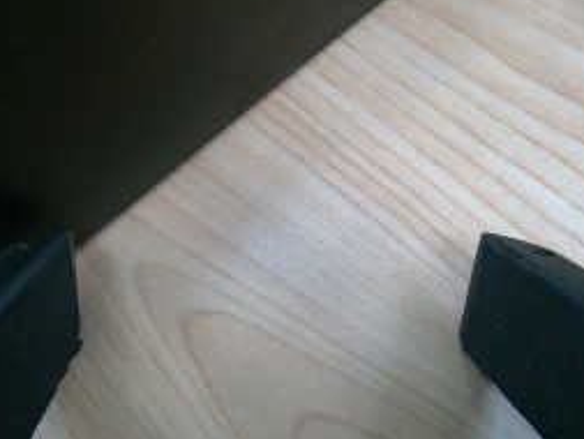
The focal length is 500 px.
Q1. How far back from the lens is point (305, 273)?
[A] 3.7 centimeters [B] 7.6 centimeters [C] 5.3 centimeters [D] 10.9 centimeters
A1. D

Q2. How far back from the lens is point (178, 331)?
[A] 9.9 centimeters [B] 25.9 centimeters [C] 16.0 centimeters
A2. A

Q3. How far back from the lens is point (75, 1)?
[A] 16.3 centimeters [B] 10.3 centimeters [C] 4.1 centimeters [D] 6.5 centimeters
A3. D

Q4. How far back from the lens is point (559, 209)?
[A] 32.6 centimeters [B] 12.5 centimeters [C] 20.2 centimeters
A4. B

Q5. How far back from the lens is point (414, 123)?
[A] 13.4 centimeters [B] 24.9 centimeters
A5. A

